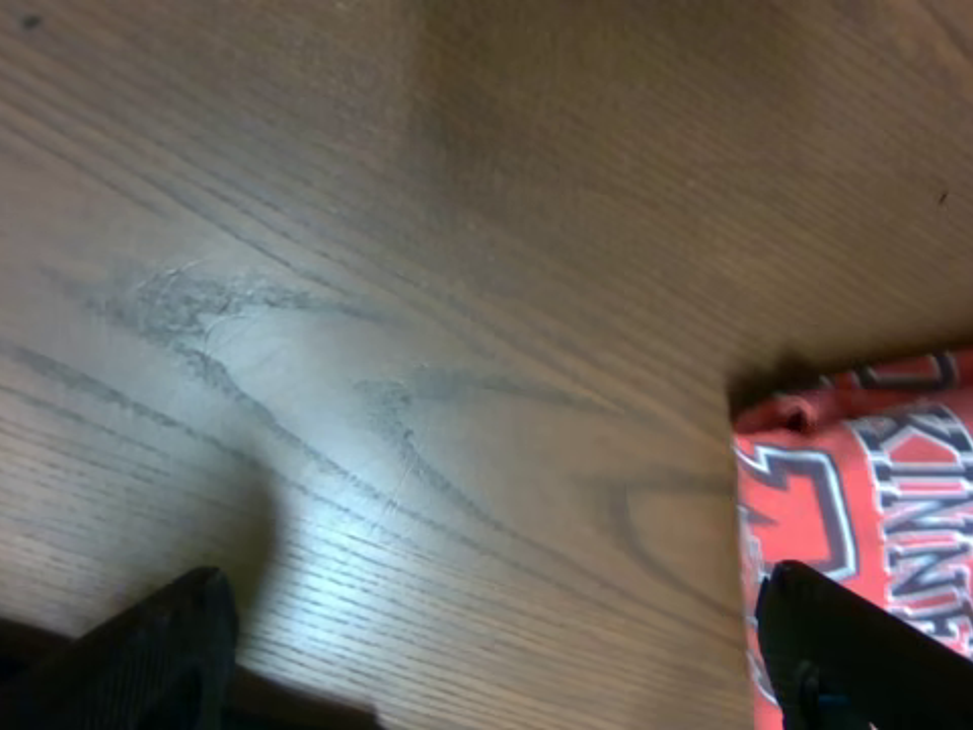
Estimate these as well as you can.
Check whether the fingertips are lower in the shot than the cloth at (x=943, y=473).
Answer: yes
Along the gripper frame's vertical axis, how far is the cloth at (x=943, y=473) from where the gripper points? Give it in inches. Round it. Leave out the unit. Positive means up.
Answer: -3
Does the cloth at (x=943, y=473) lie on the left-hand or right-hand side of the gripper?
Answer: right
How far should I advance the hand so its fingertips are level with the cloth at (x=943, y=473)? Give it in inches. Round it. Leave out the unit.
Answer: 5
